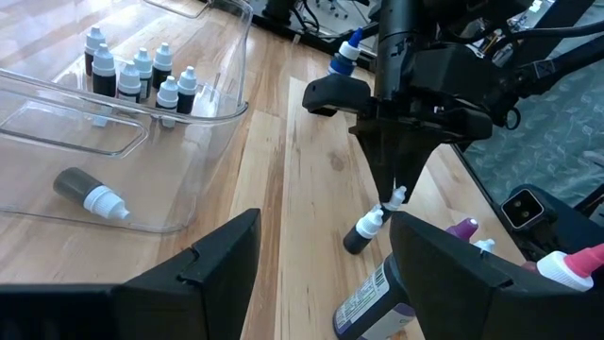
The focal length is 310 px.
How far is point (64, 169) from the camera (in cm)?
17.5
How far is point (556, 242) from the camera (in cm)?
36.1
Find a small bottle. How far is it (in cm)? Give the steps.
Pixel: (76, 185)
Endpoints: (85, 208), (100, 181)
Apparent size = sqrt((100 - 85)^2 + (208 - 181)^2) = 31 px
Real size: about 2.0 cm
Distance = focal length * real size / apparent size = 310 * 2.0 / 31 = 20.0 cm
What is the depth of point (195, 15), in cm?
56.0
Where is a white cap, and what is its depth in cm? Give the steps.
Pixel: (104, 203)
Endpoints: (89, 193), (126, 216)
Apparent size = sqrt((126 - 89)^2 + (216 - 193)^2) = 44 px
Real size: about 2.6 cm
Distance = focal length * real size / apparent size = 310 * 2.6 / 44 = 18.3 cm
